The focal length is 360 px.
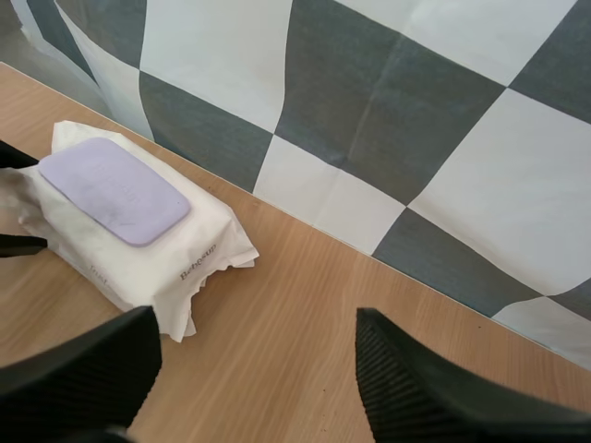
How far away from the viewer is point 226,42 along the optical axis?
317mm

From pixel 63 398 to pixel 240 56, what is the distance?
312 mm

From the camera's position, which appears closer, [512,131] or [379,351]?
[379,351]

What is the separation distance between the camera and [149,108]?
40.3 centimetres

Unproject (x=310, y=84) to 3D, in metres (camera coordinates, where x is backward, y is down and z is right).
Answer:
(-0.302, -0.119, 0.011)

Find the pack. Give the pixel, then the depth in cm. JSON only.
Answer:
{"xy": [139, 240], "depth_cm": 27.1}

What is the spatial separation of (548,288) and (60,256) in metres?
0.450

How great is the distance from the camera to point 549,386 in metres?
0.381

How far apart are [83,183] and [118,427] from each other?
0.797 feet

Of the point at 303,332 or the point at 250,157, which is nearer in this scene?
the point at 303,332

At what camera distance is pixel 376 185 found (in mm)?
354

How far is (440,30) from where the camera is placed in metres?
0.224

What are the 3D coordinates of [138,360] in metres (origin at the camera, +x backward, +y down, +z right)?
(-0.101, 0.038, -0.045)

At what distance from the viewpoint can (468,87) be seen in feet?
0.784

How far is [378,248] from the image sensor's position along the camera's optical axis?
0.409 meters

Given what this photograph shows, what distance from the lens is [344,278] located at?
0.391 m

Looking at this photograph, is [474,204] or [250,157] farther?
[250,157]

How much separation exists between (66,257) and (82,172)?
0.081 m
